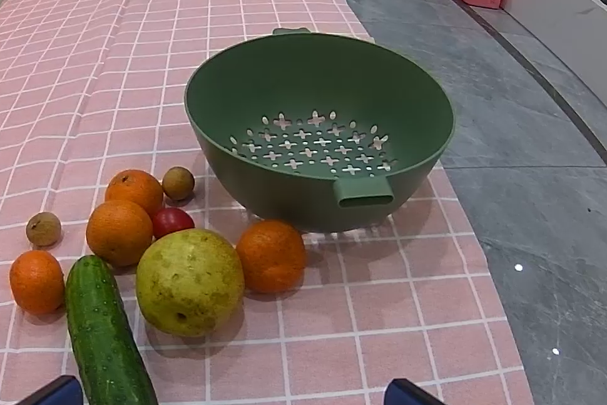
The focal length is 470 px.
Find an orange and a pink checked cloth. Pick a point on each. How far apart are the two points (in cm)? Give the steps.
Orange: pixel (271, 248), depth ≈ 28.7 cm
Pink checked cloth: pixel (66, 92), depth ≈ 48.4 cm
Difference in the image plane ≈ 28.6 cm
Depth difference = 48.4 − 28.7 = 19.7 cm
Straight-line distance = √(difference in the image plane² + depth difference²) = √(28.6² + 19.7²) = 34.7 cm
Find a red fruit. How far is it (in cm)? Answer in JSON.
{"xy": [163, 220], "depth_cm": 32.7}
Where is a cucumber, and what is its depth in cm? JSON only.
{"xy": [114, 378], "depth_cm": 24.3}
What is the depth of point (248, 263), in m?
0.291
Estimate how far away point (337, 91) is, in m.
0.399
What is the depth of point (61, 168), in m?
0.404
